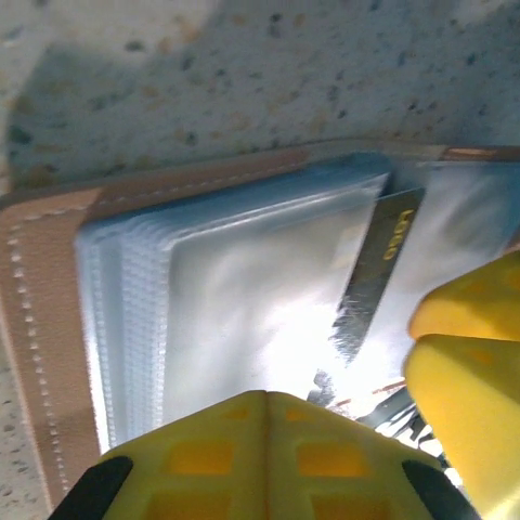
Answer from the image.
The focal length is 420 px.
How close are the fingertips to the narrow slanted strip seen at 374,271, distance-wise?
4.7 centimeters

